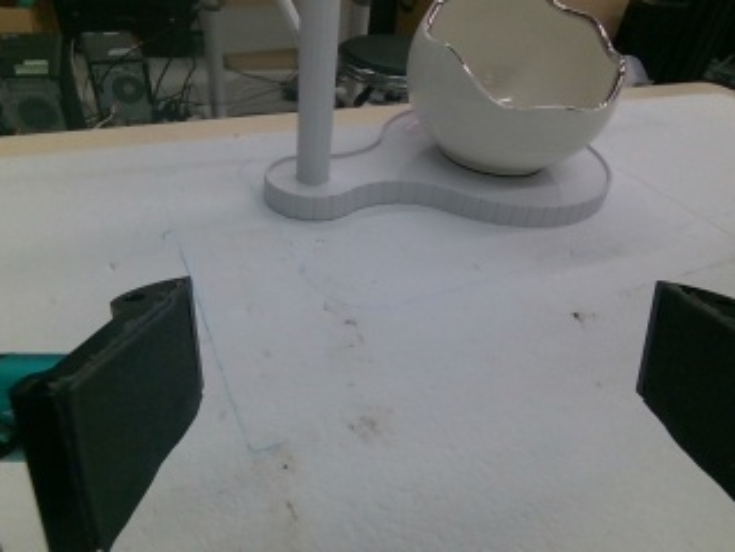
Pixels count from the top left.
Seen from the camera, the spot at [635, 136] lies at a depth of 46.9 cm.
The range from the camera to the spot at [196, 166] is 33.4 cm.
Relative to the camera, the spot at [189, 86] sits at a depth of 199.3 cm.
The straight-line distance between the spot at [118, 54] and the spot at [118, 382] is 168.9 cm.
Between the spot at [118, 382] and the spot at [648, 37], the one closer to the camera is the spot at [118, 382].
Seen from the camera, the spot at [118, 54] lies at a depth of 145.5 cm.
